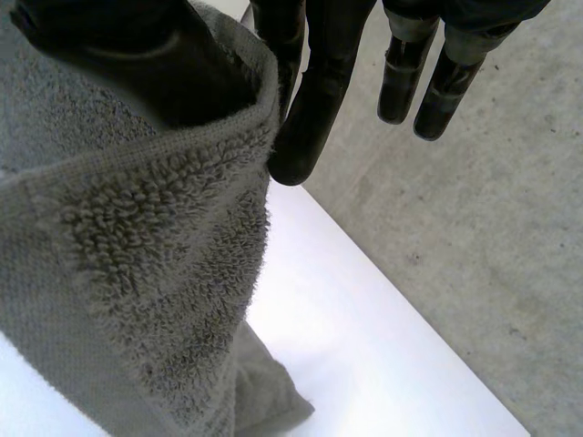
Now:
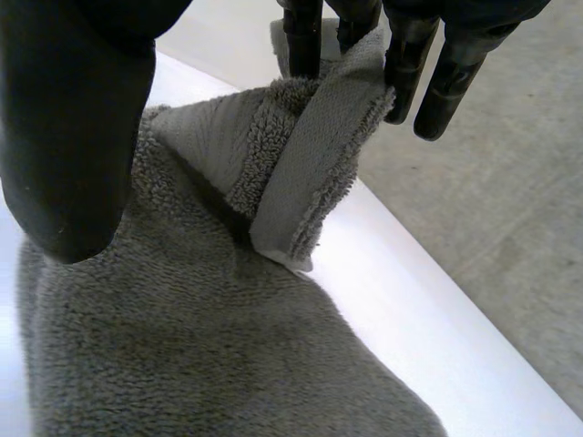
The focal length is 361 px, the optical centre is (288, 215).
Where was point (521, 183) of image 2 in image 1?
[371, 134]
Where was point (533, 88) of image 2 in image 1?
[376, 57]
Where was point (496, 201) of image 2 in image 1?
[355, 150]
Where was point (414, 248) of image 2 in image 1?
[298, 193]
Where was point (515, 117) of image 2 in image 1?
[365, 81]
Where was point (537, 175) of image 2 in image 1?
[381, 127]
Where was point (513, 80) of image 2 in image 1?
[362, 51]
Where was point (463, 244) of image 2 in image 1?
[335, 186]
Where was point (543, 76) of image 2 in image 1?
[382, 47]
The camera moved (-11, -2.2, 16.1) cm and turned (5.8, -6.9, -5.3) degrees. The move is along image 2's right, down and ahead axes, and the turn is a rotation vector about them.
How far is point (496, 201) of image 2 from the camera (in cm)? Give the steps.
Same point in image 1: (355, 150)
Lens distortion: small
With the camera's turn undone = (355, 150) rotated by (-5.8, 6.9, 5.3) degrees = (404, 194)
Parallax in x = 404 − 496 = -92 px
Pixels from centre = 404 − 288 = 116 px
Depth = (focal length × move right − pixels from centre × move ahead) ÷ parallax = (361 × (-11) − 116 × 16.1) ÷ (-92) = (-3971 − 1867.6) ÷ (-92) = -5838.6 ÷ (-92) = 63.5 cm
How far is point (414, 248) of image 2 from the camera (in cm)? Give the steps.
Same point in image 1: (298, 193)
Lens distortion: small
With the camera's turn undone = (298, 193) rotated by (-5.8, 6.9, 5.3) degrees = (342, 233)
Parallax in x = 342 − 414 = -72 px
Pixels from centre = 342 − 288 = 54 px
Depth = (focal length × move right − pixels from centre × move ahead) ÷ parallax = (361 × (-11) − 54 × 16.1) ÷ (-72) = (-3971 − 869.4) ÷ (-72) = -4840.4 ÷ (-72) = 67.2 cm
